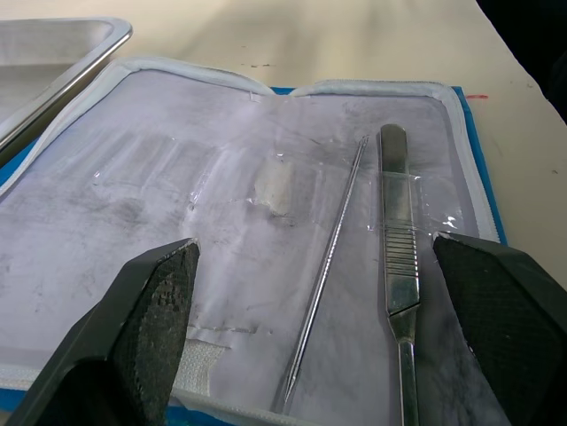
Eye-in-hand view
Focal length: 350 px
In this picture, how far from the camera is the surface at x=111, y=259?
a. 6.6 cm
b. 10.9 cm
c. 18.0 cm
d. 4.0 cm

b

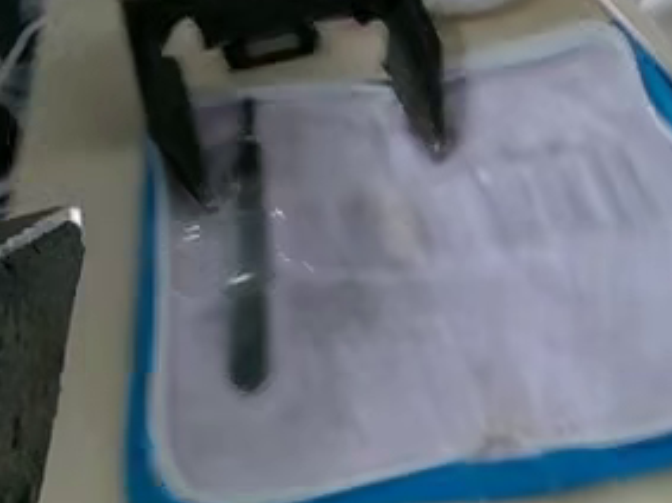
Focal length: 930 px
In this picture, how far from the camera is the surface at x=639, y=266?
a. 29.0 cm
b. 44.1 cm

a

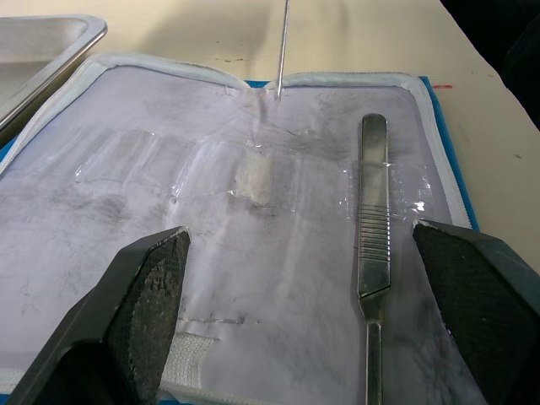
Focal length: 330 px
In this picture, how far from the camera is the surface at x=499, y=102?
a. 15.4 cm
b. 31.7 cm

a

